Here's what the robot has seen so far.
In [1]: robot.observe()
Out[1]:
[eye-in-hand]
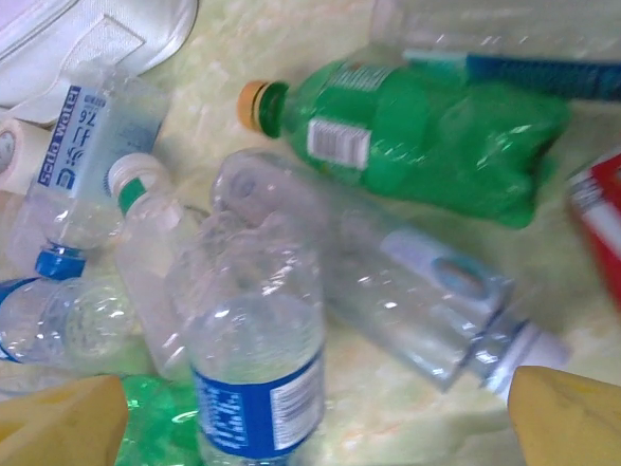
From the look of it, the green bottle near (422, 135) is 16.7cm from the camera.
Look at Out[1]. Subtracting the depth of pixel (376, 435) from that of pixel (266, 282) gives -6.0cm.
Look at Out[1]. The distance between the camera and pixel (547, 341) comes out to 15.6cm.
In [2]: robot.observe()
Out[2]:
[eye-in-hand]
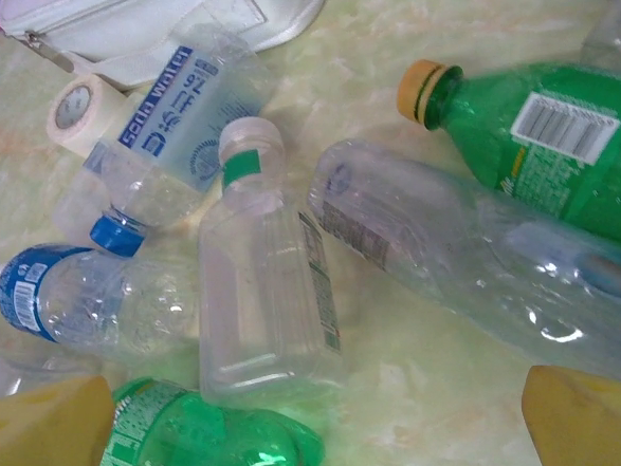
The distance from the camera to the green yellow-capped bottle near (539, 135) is 15.2cm.
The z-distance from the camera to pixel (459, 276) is 16.0cm.
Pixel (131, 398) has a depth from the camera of 20.3cm.
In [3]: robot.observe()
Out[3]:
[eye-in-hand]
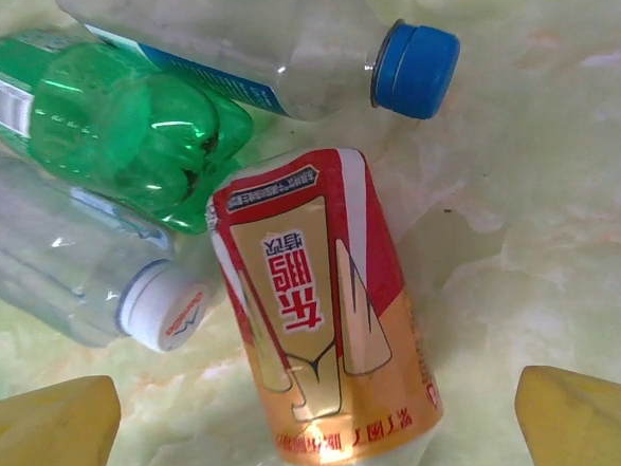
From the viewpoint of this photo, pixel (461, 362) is 16.0cm away.
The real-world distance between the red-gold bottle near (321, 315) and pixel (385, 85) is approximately 8.2cm.
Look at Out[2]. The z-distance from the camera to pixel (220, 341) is 18.2cm.
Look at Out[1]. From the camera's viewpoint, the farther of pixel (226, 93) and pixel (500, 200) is pixel (226, 93).
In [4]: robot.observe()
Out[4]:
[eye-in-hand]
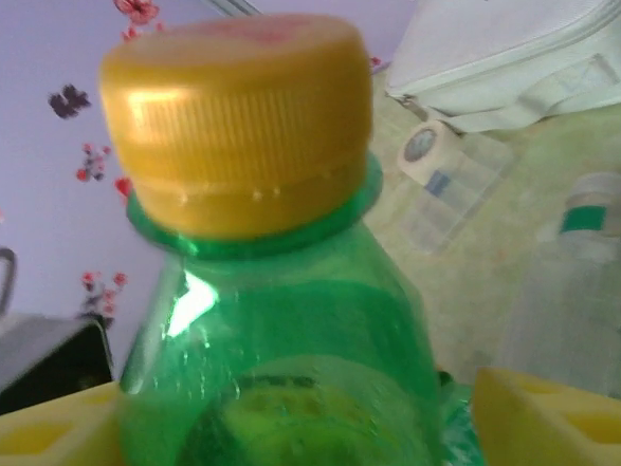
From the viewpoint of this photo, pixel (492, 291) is 34.5cm away.
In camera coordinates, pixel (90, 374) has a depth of 12.6cm.
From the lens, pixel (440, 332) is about 36.9cm away.
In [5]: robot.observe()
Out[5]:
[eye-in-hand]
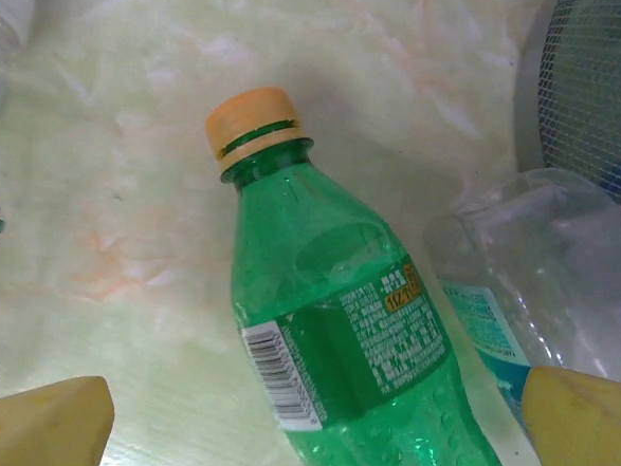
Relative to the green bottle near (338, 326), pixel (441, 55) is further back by 7.1cm.
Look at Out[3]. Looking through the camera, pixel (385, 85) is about 14.3cm away.
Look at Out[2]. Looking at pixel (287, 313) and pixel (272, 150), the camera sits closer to pixel (287, 313).
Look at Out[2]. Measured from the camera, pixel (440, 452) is 18.6cm away.
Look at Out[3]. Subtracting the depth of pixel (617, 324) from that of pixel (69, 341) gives 5.9cm.
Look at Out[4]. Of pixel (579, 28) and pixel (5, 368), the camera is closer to pixel (5, 368).
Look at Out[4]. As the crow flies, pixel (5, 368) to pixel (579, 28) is 35.7cm.
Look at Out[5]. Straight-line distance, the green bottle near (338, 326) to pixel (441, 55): 13.3cm.
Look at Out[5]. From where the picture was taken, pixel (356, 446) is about 10.7cm away.
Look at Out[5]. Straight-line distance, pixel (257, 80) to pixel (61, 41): 7.6cm.
